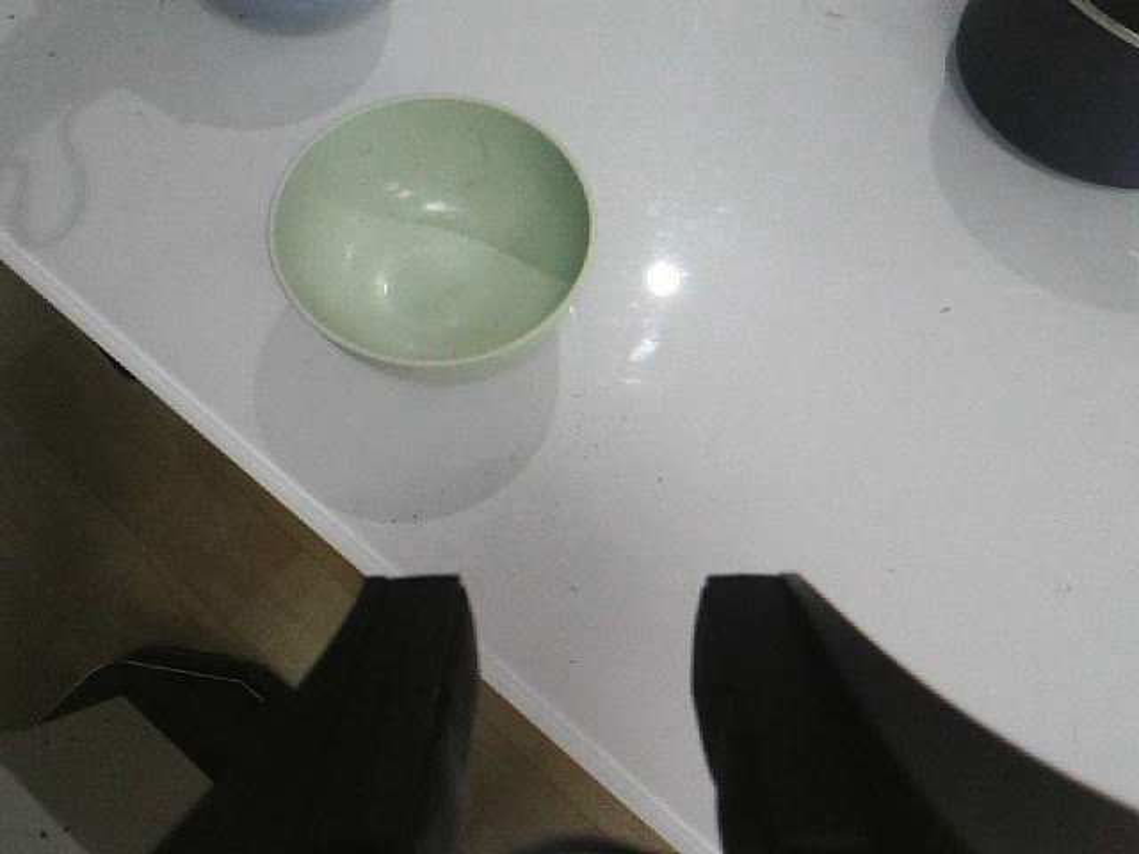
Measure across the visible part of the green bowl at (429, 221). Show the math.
Real span ≈ 12.7 cm
Edges: (271, 232), (589, 232)
Apparent span = 589 - 271 = 318 px
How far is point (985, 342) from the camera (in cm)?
42.2
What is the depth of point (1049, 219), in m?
0.45
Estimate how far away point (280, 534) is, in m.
1.13
